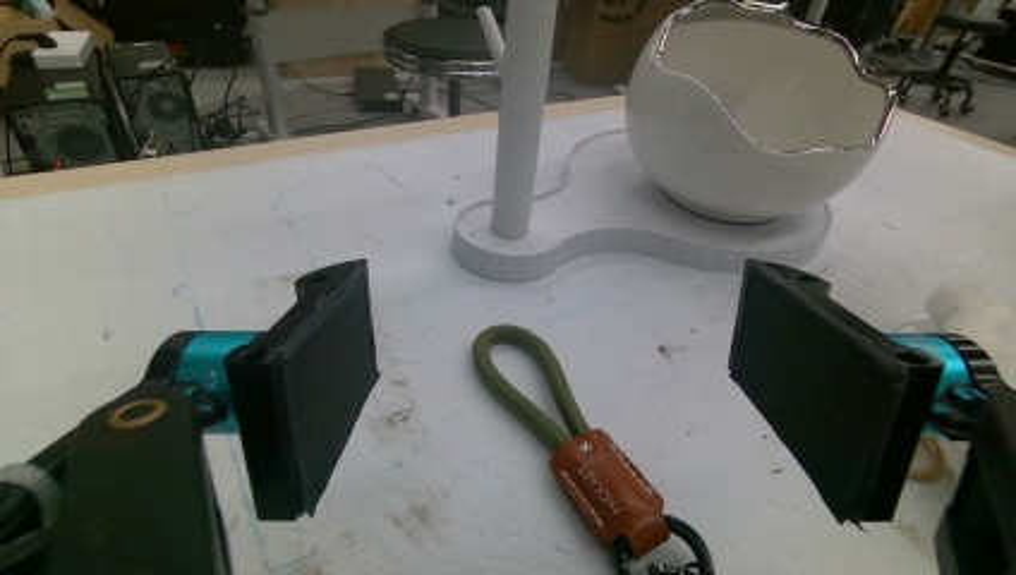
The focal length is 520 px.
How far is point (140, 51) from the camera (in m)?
1.41
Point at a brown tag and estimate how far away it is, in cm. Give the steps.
Pixel: (614, 497)
Endpoints: (582, 516), (640, 474)
Span in pixels = sqrt((640 - 582)^2 + (516 - 474)^2) = 72 px
True span ≈ 2.3 cm
Distance from the camera = focal length * true span / span in pixels = 520 * 2.3 / 72 = 16.6 cm
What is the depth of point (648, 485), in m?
0.17
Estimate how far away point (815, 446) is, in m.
0.08
